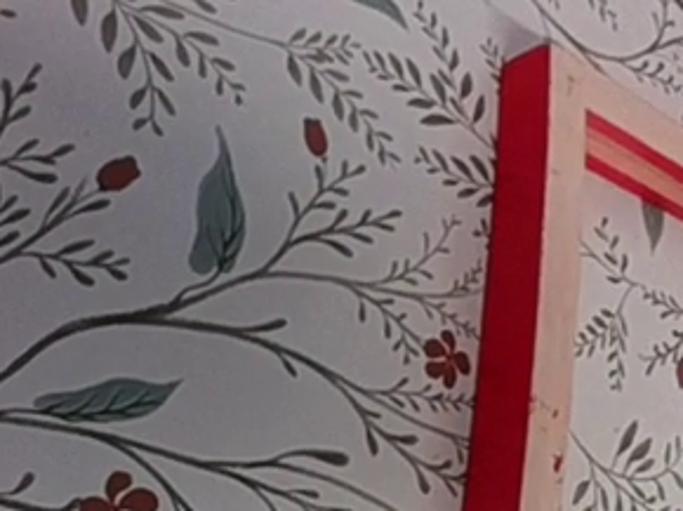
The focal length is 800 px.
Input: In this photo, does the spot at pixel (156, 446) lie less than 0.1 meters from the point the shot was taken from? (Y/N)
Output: N
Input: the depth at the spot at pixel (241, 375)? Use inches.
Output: 6.6 inches
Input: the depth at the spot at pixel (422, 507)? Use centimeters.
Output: 18.7 centimeters
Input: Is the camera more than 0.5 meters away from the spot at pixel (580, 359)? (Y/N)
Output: N
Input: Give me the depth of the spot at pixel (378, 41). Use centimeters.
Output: 20.7 centimeters
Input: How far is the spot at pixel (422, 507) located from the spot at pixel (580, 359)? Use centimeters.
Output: 7.2 centimeters
